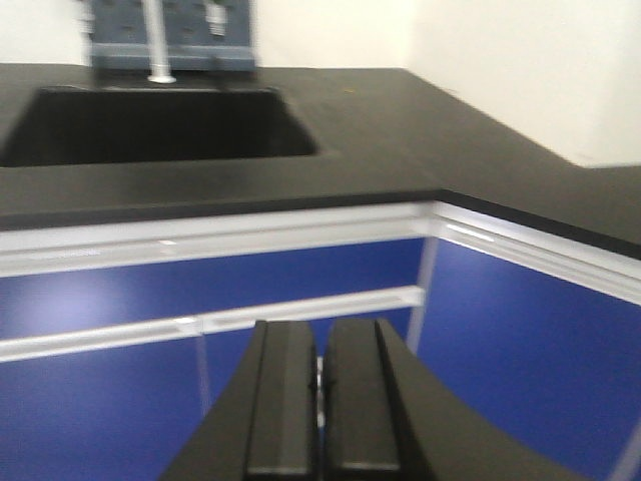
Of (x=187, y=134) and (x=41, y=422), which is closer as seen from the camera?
(x=41, y=422)

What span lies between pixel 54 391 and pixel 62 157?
0.521m

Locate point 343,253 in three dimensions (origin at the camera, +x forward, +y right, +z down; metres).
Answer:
(0.761, 0.035, 0.043)

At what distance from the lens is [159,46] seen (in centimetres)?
110.8

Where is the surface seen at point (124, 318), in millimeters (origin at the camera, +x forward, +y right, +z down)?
(722, -284, 135)

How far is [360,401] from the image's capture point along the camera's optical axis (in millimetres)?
85

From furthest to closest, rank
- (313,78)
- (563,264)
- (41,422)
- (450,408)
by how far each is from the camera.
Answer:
1. (313,78)
2. (41,422)
3. (563,264)
4. (450,408)

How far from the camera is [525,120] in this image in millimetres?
952

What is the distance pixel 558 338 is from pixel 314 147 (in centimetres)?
48.6

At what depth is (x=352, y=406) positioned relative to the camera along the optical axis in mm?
84

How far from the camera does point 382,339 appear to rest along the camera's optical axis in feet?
0.342

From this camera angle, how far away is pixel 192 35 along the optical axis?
123.3cm

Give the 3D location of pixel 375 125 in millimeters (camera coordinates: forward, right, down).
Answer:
(965, 107, -195)

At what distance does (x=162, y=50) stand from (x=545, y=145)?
83.0 centimetres

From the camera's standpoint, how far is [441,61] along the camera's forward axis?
1.221m

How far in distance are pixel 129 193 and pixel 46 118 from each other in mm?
505

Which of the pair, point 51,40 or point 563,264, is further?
point 51,40

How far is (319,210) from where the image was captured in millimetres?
712

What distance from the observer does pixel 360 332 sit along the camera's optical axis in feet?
0.352

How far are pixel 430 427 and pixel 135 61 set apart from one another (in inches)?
48.66

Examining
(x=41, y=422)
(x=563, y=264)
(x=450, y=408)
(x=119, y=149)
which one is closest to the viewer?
(x=450, y=408)

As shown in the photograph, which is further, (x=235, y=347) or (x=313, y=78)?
(x=313, y=78)

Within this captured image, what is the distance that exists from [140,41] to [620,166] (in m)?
1.074
